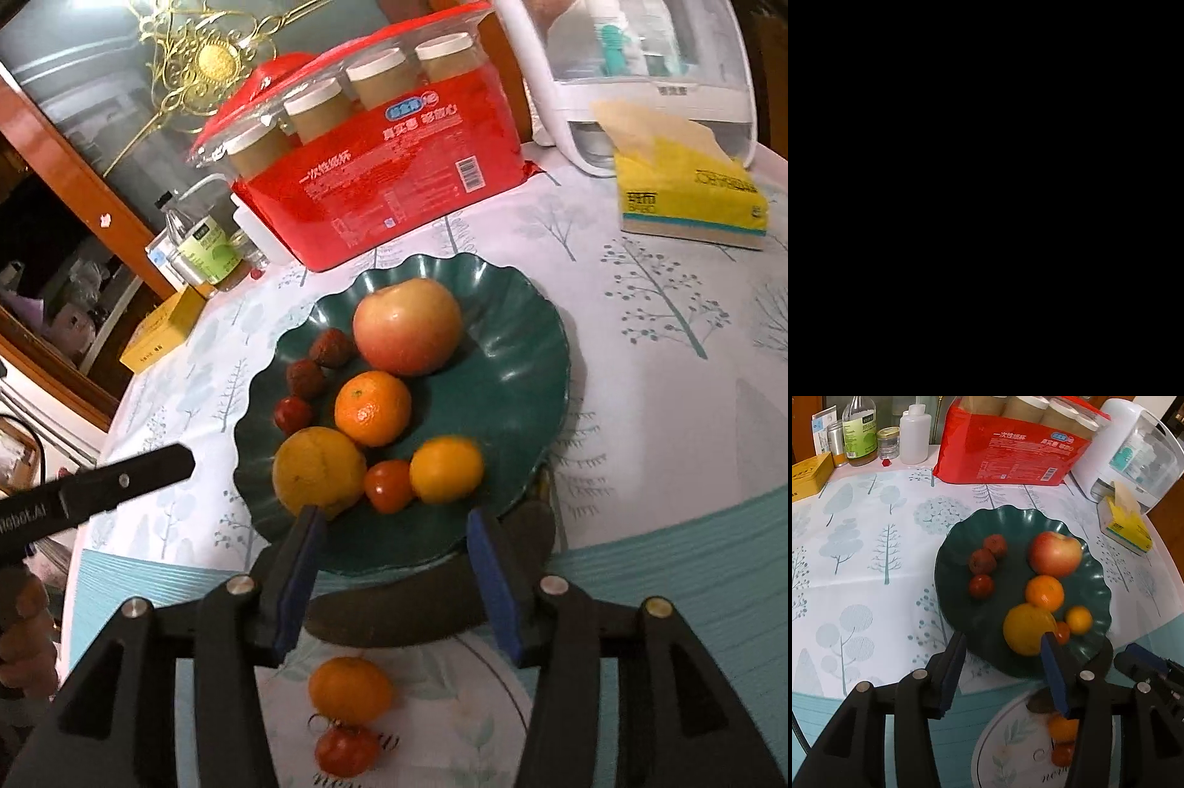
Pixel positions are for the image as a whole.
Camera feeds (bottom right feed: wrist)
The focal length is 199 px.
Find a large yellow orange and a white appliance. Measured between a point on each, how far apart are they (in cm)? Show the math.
Large yellow orange: at (1028, 628), depth: about 18.0 cm
White appliance: at (1131, 452), depth: about 34.4 cm
Gap in the image plane: about 50.2 cm
Depth gap = 34.4 - 18.0 = 16.4 cm
Total distance = sqrt(gap in the image plane^2 + depth gap^2) = sqrt(50.2^2 + 16.4^2) = 52.8 cm
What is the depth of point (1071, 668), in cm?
8.2
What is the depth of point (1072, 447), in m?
0.284
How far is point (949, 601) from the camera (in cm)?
19.8
